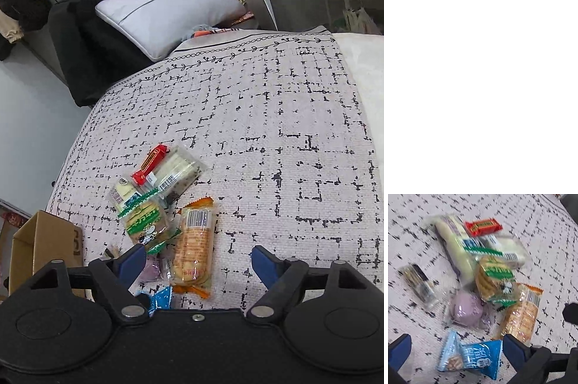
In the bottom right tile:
- the purple round snack near x=467, y=307 aperture needed: 4cm.
- d(the orange cracker pack near x=522, y=317, the red bar near x=483, y=226): 16cm.
- the purple round snack near x=467, y=307 z-depth: 20cm.
- the red bar near x=483, y=226 camera depth: 29cm.
- 3D dist the green cracker pack near x=495, y=278 to the blue packet near x=472, y=359: 9cm.
